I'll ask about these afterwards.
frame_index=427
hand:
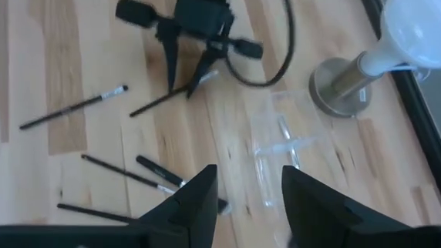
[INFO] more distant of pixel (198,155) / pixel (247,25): Pixel (247,25).
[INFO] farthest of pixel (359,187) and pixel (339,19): Pixel (339,19).
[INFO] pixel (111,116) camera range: 34.0 centimeters.
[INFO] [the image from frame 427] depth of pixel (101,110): 34.0 centimeters.
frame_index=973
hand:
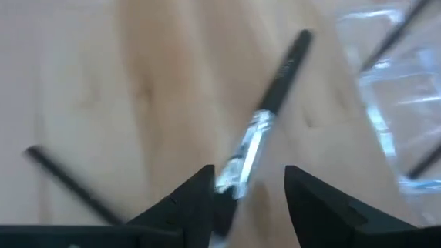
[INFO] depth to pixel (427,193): 13.8 centimeters.
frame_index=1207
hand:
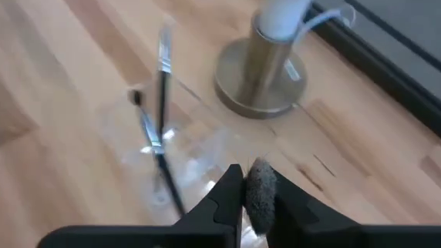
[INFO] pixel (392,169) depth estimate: 24.1 centimeters.
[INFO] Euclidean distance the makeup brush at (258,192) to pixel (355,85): 25.2 centimeters.
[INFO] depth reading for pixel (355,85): 28.1 centimeters.
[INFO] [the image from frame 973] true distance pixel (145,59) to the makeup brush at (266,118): 7.7 centimeters.
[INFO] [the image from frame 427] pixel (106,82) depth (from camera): 35.3 centimeters.
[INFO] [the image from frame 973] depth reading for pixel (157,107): 13.7 centimeters.
